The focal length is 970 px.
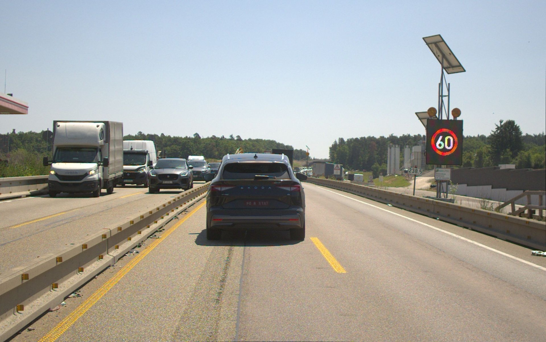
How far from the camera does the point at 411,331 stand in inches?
338

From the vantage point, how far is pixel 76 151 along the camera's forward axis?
41425mm

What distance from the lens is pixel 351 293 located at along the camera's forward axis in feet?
35.7

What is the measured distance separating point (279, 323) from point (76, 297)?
105 inches

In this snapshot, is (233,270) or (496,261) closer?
(233,270)

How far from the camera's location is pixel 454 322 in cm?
908

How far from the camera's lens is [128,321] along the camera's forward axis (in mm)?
9054

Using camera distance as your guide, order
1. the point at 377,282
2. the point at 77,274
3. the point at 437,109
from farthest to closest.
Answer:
1. the point at 437,109
2. the point at 377,282
3. the point at 77,274

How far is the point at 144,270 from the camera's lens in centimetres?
1313

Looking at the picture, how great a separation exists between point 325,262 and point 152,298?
422 cm

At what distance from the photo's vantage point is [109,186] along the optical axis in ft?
131

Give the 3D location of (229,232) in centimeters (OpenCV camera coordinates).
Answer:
(-74, 113, 1713)

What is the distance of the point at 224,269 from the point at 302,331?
4.72m

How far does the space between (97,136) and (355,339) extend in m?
33.2

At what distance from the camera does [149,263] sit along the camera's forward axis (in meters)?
13.9

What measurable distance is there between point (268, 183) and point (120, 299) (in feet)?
21.5

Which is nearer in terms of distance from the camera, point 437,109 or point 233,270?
point 233,270

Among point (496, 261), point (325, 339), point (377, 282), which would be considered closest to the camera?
point (325, 339)

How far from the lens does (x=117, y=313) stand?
9578 mm

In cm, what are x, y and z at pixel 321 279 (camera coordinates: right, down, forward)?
(62, 138, 1217)

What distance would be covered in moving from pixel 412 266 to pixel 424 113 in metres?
23.9

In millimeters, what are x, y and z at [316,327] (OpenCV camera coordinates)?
(409, 1420, 8732)

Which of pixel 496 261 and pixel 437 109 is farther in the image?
pixel 437 109
